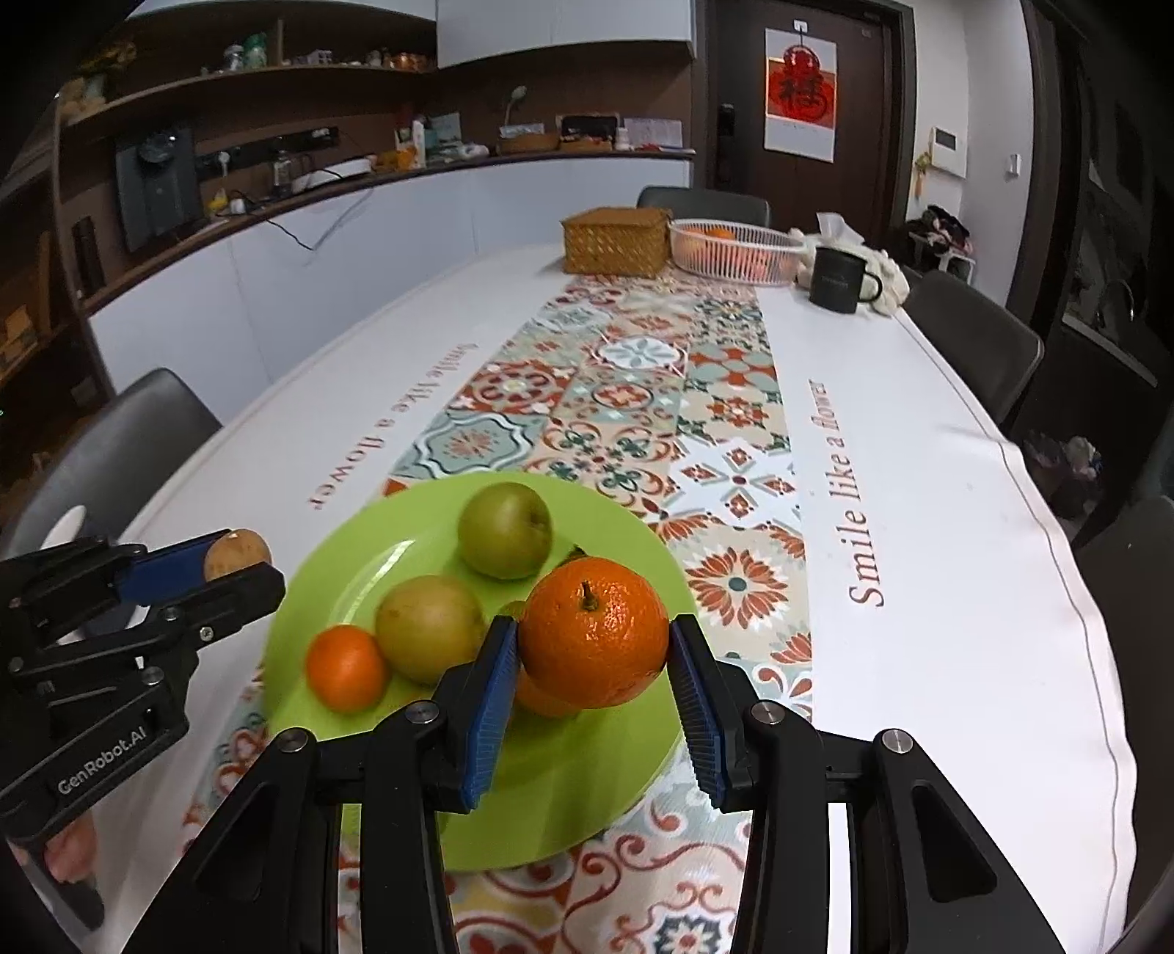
**If this image were rotated 180 degrees, on which side of the dark mug at 837,276 would the orange at 593,630 be, left or right?**
right

**If one person said the dark mug at 837,276 is left of the orange at 593,630 and another said the orange at 593,630 is left of the dark mug at 837,276, which claim would be wrong, the second claim or the first claim?**
the first claim

